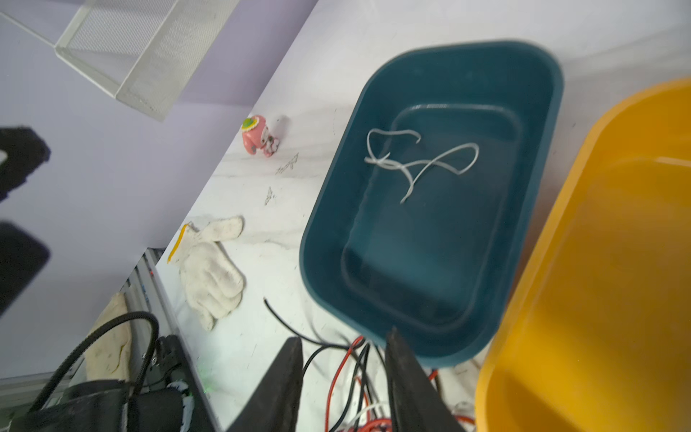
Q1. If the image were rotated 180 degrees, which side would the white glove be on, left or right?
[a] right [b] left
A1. a

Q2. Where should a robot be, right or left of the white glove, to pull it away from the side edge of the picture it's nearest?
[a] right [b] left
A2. a

